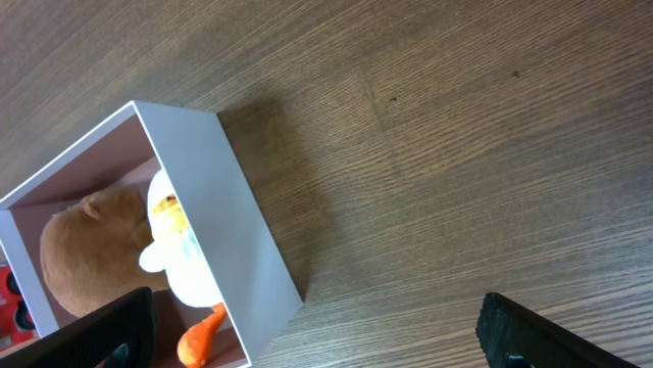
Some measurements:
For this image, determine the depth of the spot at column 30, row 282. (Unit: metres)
0.281 m
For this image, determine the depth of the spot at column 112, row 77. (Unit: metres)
0.338 m
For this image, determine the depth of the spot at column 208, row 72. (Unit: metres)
0.305 m
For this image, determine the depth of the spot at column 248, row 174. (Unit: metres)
0.302 m
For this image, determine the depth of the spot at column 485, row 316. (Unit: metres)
0.093 m
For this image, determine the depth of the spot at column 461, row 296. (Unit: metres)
0.258 m
